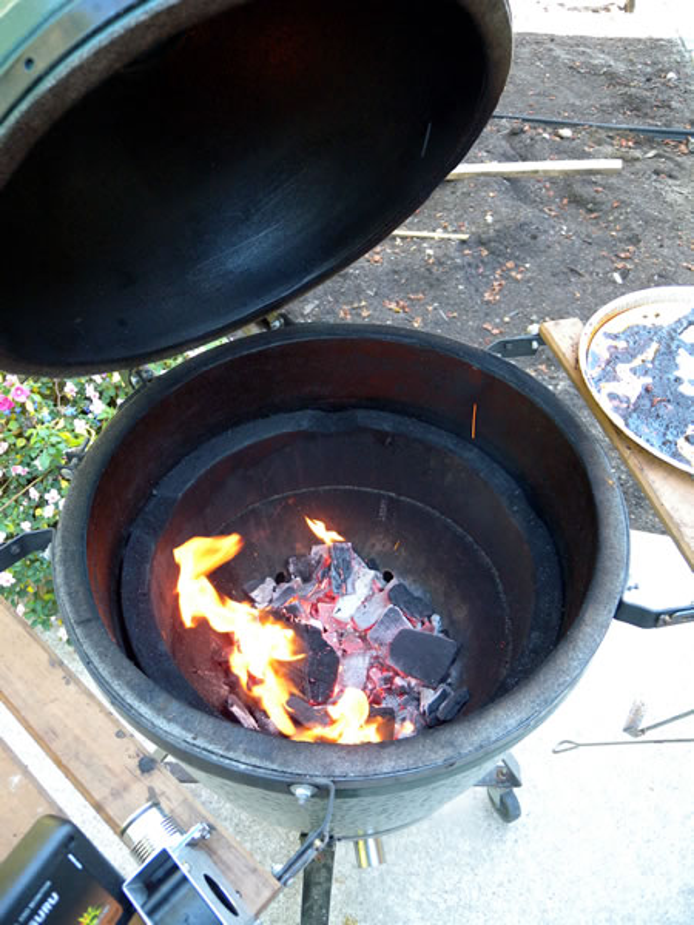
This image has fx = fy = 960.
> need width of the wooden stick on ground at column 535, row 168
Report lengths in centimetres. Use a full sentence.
Width-wise, the wooden stick on ground at column 535, row 168 comes in at 3.7 centimetres.
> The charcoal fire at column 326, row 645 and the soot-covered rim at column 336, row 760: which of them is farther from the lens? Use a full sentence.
Comparing the charcoal fire at column 326, row 645 with the soot-covered rim at column 336, row 760, the object at greater depth is the charcoal fire.
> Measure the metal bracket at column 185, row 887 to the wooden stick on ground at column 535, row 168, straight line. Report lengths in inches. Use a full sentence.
The metal bracket at column 185, row 887 and the wooden stick on ground at column 535, row 168 are 78.3 inches apart.
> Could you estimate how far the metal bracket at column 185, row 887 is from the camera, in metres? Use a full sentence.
From the lens, the metal bracket at column 185, row 887 is about 0.692 metres away.
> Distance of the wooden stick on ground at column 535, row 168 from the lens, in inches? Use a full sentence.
In this image, the depth of the wooden stick on ground at column 535, row 168 is roughly 90.7 inches.
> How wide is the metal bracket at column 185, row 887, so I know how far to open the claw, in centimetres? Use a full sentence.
The estimated width of the metal bracket at column 185, row 887 is 9.4 centimetres.
